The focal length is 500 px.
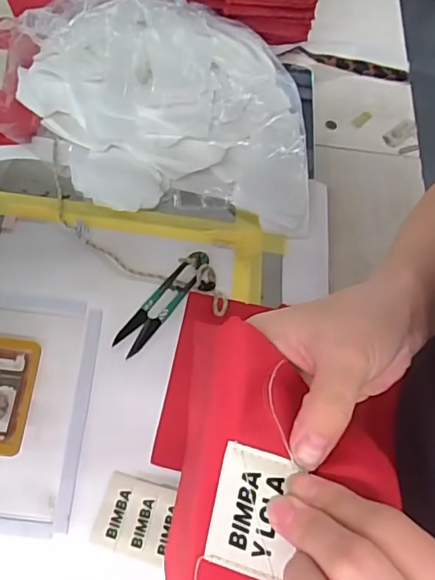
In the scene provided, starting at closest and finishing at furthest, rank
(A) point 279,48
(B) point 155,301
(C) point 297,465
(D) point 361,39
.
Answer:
1. (C) point 297,465
2. (B) point 155,301
3. (A) point 279,48
4. (D) point 361,39

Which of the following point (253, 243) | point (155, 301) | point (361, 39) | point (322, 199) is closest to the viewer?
point (155, 301)

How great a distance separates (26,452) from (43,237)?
176 millimetres

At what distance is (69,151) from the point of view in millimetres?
448

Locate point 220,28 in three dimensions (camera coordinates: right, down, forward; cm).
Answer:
(0.0, -24.7, 48.7)

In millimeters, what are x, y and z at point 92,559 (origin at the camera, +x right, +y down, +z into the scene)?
(-81, 173, 311)

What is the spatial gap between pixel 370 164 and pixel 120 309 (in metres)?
0.30

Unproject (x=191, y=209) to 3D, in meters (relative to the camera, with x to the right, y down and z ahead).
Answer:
(-0.026, -0.071, 0.449)

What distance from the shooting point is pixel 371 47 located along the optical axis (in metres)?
0.62

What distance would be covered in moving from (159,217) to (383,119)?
0.931 feet

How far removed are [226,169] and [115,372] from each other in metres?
0.21

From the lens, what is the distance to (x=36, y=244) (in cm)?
40.9

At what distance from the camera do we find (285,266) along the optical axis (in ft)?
1.45

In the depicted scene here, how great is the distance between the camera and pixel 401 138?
55.8 centimetres

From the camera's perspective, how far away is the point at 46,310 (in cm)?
38.5

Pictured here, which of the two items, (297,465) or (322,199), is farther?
(322,199)

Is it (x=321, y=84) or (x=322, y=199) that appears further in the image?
(x=321, y=84)

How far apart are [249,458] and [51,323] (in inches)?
9.09

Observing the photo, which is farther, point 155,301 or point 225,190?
point 225,190

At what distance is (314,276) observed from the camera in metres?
0.45

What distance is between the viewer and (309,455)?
8.14 inches

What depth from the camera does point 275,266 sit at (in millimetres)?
437

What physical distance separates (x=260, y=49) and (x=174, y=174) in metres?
0.15
